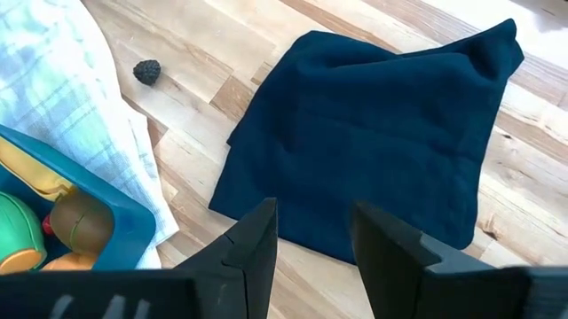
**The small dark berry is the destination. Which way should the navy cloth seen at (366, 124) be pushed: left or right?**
left

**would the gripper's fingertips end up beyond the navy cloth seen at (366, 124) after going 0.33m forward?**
yes

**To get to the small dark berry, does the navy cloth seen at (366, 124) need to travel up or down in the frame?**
up

